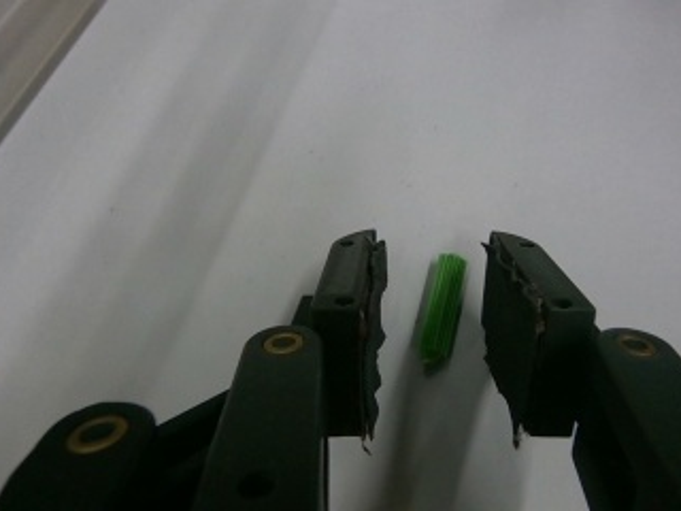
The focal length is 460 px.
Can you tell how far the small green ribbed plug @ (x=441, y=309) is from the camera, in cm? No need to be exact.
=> 11 centimeters
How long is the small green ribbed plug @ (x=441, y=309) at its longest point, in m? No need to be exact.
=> 0.03 meters
